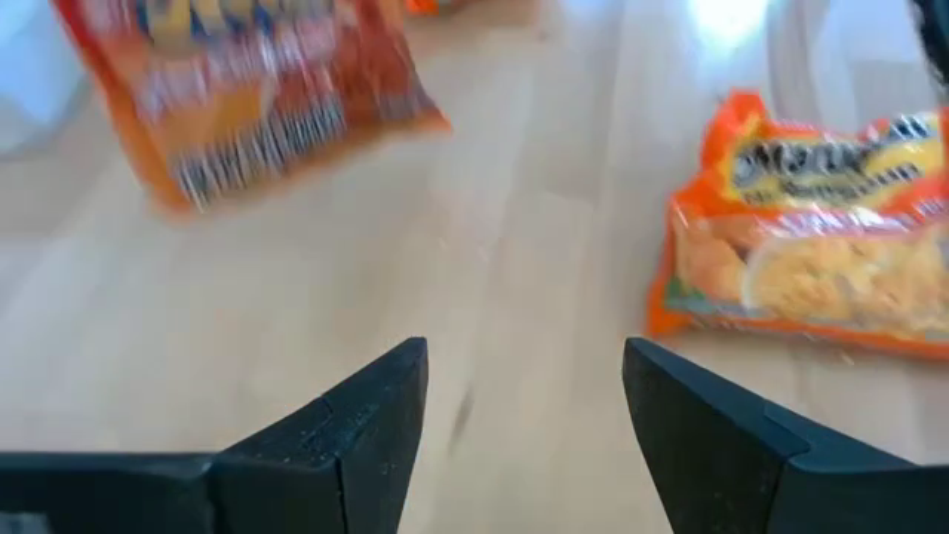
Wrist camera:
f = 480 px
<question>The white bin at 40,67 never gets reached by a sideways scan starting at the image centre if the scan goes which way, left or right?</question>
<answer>right</answer>
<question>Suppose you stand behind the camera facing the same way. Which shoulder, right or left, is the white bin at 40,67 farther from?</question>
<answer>right</answer>
